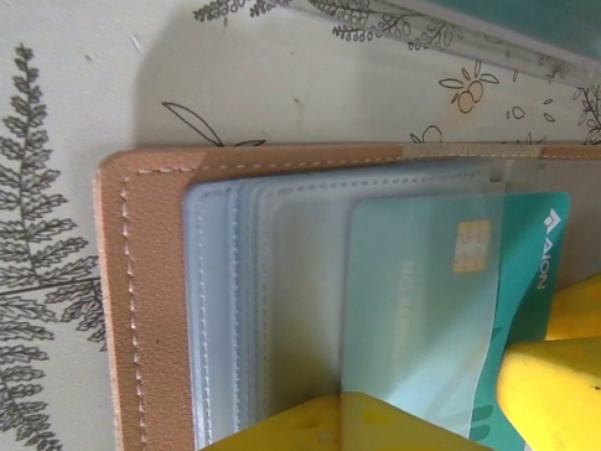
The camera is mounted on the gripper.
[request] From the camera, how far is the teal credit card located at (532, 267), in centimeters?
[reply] It's 10.5 centimeters away.
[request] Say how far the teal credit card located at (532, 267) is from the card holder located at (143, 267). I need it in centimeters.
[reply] Estimated: 8.2 centimeters.
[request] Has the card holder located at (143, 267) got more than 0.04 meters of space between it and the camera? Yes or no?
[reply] yes
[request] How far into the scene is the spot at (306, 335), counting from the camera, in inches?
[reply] Looks like 3.3 inches.
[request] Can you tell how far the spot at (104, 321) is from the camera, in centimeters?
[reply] Depth: 7.9 centimeters.
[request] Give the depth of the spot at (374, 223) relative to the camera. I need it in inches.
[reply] Its depth is about 3.4 inches.
